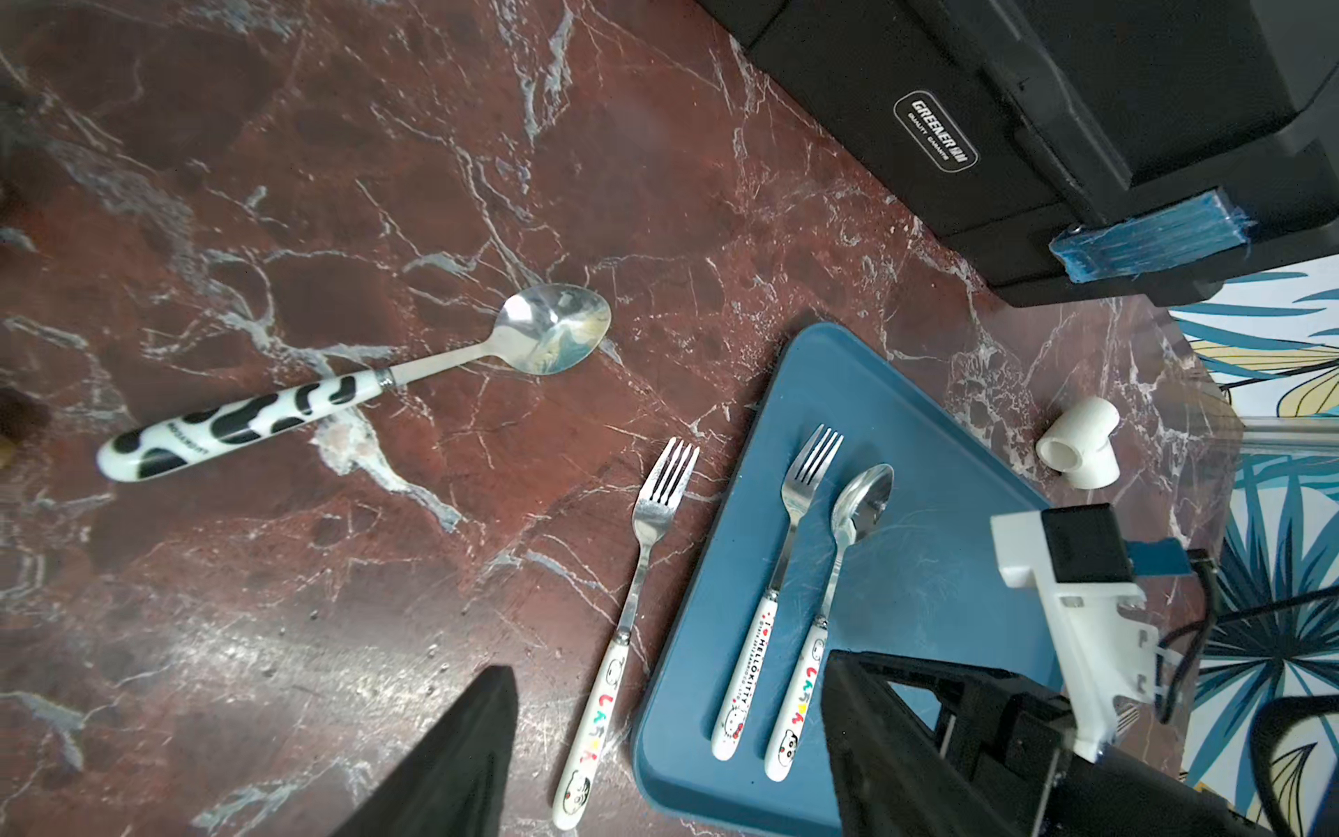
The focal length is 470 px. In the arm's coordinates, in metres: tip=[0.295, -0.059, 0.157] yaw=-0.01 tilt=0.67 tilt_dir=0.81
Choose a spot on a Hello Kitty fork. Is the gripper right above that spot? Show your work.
Hello Kitty fork: at (662, 489)
Going straight down, the gripper lands at: (524, 534)
Offset right in the picture ~ 0.071 m
Offset up in the picture ~ 0.015 m
Picture right, in the arm's axes = (cos(yaw), sin(yaw)) = (cos(-0.01), sin(-0.01)) = (1.000, -0.010)
Picture up, in the arm's axes = (-sin(yaw), cos(yaw)) = (0.010, 1.000)
Move = offset right * picture right + offset up * picture up = 0.071 * (1.000, -0.010) + 0.015 * (0.010, 1.000) = (0.071, 0.014) m
Goal = tip + move = (0.295, -0.059) + (0.071, 0.014) = (0.366, -0.045) m
Distance to move = sqrt(0.071**2 + 0.014**2) = 0.072 m
Lined up (within 0.02 m)? 0.072 >= 0.02, so no
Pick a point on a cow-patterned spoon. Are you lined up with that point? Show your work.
Cow-patterned spoon: at (551, 326)
Going straight down, the gripper lands at: (524, 534)
Offset right in the picture ~ 0.006 m
Offset up in the picture ~ 0.086 m
Picture right, in the arm's axes = (cos(yaw), sin(yaw)) = (cos(-0.01), sin(-0.01)) = (1.000, -0.010)
Picture up, in the arm's axes = (-sin(yaw), cos(yaw)) = (0.010, 1.000)
Move = offset right * picture right + offset up * picture up = 0.006 * (1.000, -0.010) + 0.086 * (0.010, 1.000) = (0.007, 0.086) m
Goal = tip + move = (0.295, -0.059) + (0.007, 0.086) = (0.302, 0.027) m
Distance to move = sqrt(0.007**2 + 0.086**2) = 0.086 m
Lined up (within 0.02 m)? 0.086 >= 0.02, so no
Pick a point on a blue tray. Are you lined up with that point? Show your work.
Blue tray: at (927, 600)
Going straight down, the gripper lands at: (524, 534)
Offset right in the picture ~ 0.275 m
Offset up in the picture ~ -0.071 m
Picture right, in the arm's axes = (cos(yaw), sin(yaw)) = (cos(-0.01), sin(-0.01)) = (1.000, -0.010)
Picture up, in the arm's axes = (-sin(yaw), cos(yaw)) = (0.010, 1.000)
Move = offset right * picture right + offset up * picture up = 0.275 * (1.000, -0.010) + (-0.071) * (0.010, 1.000) = (0.274, -0.074) m
Goal = tip + move = (0.295, -0.059) + (0.274, -0.074) = (0.569, -0.133) m
Distance to move = sqrt(0.274**2 + (-0.074)**2) = 0.284 m
Lined up (within 0.02 m)? 0.284 >= 0.02, so no
